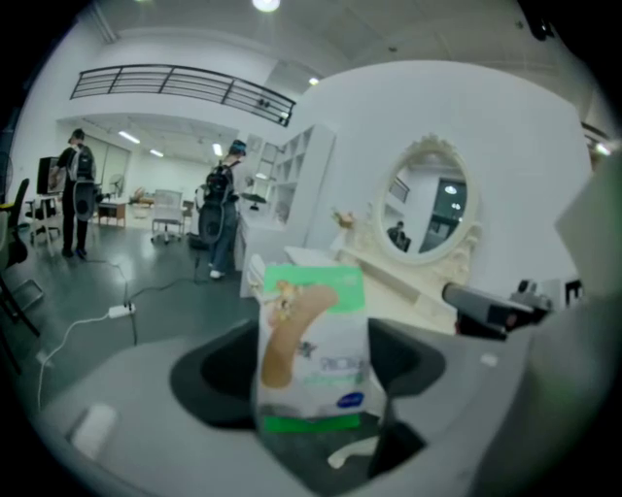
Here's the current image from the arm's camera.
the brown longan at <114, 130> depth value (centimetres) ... No brown longan in this image
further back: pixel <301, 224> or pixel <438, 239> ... pixel <301, 224>
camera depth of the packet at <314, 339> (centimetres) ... 7.8
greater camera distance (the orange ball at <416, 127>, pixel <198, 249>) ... No orange ball visible
